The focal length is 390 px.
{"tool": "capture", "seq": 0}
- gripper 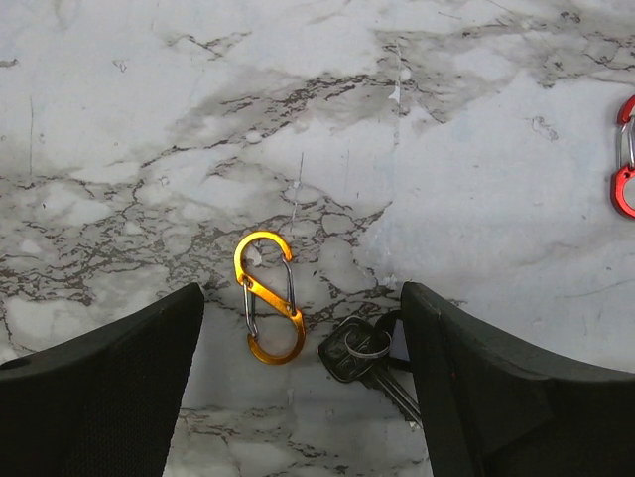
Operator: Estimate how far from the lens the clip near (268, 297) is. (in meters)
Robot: 0.151 meters
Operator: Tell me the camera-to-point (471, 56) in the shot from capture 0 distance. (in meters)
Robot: 0.158 meters
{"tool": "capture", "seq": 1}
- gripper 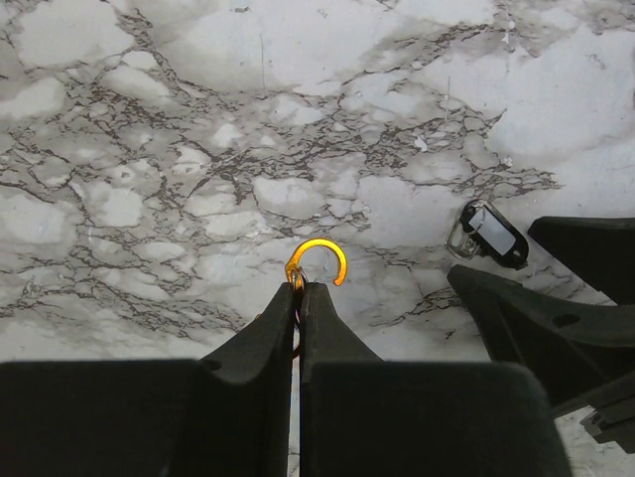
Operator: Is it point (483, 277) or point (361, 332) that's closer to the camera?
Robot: point (483, 277)
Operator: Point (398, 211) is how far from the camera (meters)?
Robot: 0.225 meters
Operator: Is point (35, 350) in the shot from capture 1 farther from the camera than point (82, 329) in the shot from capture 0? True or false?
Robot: true
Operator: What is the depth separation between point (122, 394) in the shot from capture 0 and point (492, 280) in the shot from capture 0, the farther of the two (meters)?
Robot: 0.067 meters
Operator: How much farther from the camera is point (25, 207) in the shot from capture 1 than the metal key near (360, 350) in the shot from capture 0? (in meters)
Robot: 0.052 meters
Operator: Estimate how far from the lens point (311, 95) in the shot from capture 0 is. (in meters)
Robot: 0.157 meters
